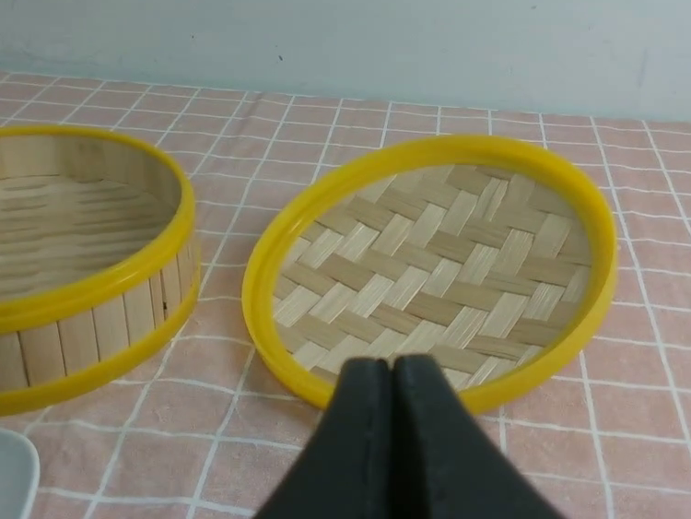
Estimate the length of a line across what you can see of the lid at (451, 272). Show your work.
Actual span: about 22.0 cm
Edges: (248, 266), (613, 277)
Span in the image = sqrt((613 - 248)^2 + (277 - 266)^2) = 365 px
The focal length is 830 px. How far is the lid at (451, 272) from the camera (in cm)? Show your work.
Depth = focal length * actual span / span in the image = 830 * 22.0 / 365 = 50.0 cm
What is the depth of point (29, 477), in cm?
37.5
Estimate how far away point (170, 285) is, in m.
0.48
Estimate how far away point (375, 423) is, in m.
0.09
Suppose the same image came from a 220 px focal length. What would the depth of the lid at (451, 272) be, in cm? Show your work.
Depth = focal length * actual span / span in the image = 220 * 22.0 / 365 = 13.3 cm
